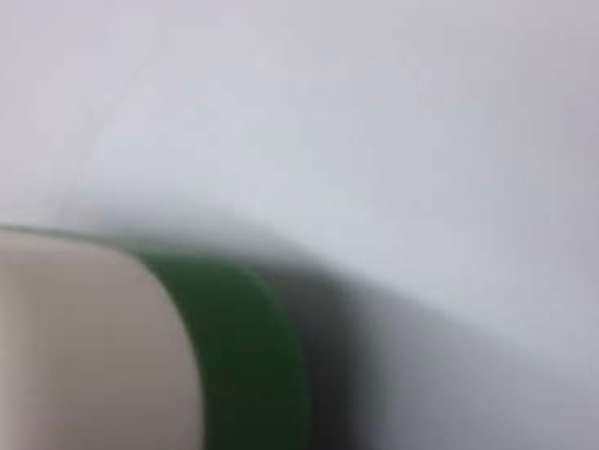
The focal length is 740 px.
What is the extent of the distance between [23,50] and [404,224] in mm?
115

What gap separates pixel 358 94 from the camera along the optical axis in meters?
0.124

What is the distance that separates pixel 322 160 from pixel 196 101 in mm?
34

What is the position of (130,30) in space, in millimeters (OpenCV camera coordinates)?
(-35, -40, 163)

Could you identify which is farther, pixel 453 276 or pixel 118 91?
pixel 118 91

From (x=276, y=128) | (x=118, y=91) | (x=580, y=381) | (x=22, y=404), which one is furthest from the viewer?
(x=118, y=91)

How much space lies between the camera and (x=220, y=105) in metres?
0.145

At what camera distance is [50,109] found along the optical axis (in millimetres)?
180

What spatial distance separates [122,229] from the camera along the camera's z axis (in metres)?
0.162

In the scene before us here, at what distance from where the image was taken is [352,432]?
12.1cm

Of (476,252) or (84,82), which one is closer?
(476,252)

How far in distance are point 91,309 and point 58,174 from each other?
10.1 cm

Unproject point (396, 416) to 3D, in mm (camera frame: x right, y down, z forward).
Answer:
(15, 30, 116)

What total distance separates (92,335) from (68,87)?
0.352 feet

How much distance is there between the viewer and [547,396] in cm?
10.0

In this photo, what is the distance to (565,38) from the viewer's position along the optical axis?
0.335ft

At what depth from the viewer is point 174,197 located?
152mm

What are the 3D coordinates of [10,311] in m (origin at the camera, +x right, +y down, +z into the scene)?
(-0.029, 0.009, 0.079)

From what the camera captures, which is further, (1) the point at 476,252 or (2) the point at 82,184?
(2) the point at 82,184

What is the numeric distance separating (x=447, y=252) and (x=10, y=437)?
65 mm

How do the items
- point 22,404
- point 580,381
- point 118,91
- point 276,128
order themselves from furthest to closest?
1. point 118,91
2. point 276,128
3. point 580,381
4. point 22,404

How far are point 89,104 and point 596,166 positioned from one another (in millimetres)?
113

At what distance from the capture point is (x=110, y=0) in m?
0.168
